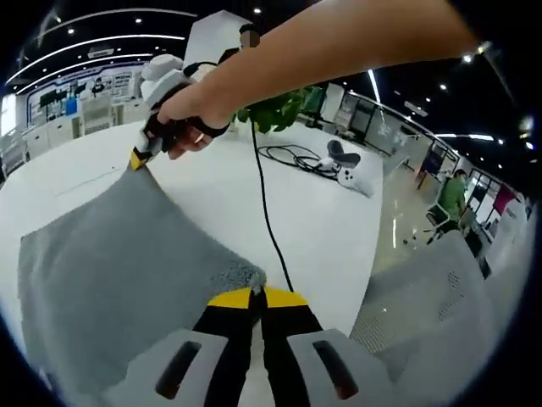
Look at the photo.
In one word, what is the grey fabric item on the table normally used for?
Drying
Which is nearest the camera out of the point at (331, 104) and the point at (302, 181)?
The point at (302, 181)
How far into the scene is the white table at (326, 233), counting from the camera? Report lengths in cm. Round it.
33 centimeters
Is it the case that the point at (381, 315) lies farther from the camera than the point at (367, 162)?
Nope
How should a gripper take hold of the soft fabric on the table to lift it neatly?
Pinch it firmly by a corner or edge and lift it slowly so it doesn't bunch up.
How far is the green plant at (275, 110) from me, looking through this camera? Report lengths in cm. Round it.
57 centimeters
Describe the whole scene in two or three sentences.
A grey towel lies on a white table, held at one corner by a hand-held gripper while the yellow-tipped gripper nearest the camera is at another part of it. A green plant, black cables and a white and dark device are also on or near the table. Behind it is an office-like room with desks, strip lights and a seated person in green.
